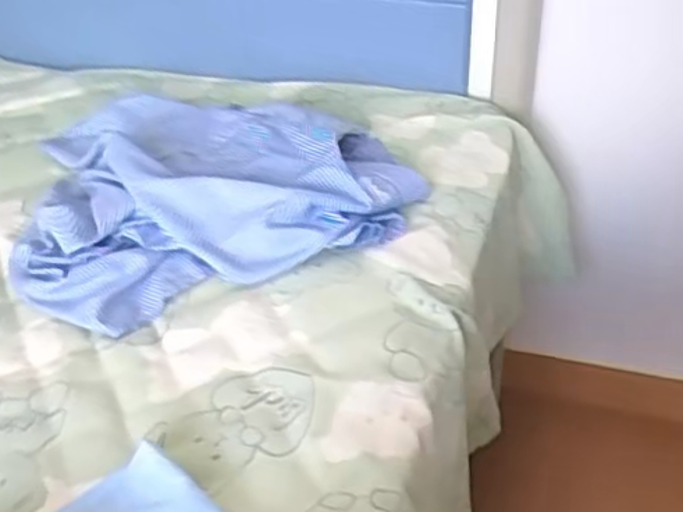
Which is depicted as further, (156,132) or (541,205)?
(541,205)

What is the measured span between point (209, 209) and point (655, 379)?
90.5cm

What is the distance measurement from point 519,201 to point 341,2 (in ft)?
1.181

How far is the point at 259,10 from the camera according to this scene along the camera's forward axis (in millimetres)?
1228

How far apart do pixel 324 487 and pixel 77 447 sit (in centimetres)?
19.8

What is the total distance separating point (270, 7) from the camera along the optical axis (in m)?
1.216

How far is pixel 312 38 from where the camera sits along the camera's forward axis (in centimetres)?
126.3

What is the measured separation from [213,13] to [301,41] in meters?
0.133

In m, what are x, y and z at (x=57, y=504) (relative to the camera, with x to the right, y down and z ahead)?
(-0.204, 0.179, 0.628)

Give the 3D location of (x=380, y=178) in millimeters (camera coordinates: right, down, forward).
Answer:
(41, -80, 895)

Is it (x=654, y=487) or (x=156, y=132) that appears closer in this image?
(x=156, y=132)

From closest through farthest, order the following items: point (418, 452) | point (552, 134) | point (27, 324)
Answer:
point (418, 452) < point (27, 324) < point (552, 134)

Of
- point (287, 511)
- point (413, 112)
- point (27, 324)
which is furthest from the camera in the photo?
point (413, 112)

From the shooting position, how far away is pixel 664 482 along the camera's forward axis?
1507 mm

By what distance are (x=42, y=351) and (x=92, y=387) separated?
8.7 centimetres

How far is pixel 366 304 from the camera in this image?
2.625ft

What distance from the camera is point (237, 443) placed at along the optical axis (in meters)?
0.662

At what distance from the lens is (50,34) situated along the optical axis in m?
1.405

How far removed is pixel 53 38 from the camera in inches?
55.50

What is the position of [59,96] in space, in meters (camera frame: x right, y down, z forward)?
(-0.392, -0.221, 1.208)

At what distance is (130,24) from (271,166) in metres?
0.554

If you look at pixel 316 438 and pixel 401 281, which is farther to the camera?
pixel 401 281

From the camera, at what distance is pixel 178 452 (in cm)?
65.6
